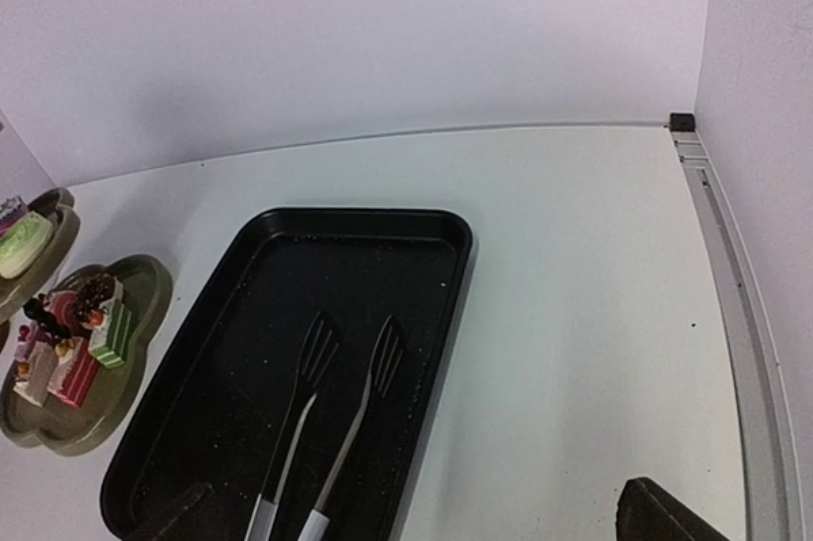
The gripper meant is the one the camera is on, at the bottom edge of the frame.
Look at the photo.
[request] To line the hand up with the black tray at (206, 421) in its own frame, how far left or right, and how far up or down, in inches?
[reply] Left: 6.9 in / down: 6.6 in.
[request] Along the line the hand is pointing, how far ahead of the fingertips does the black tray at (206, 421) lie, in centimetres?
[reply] Around 19.6 cm.
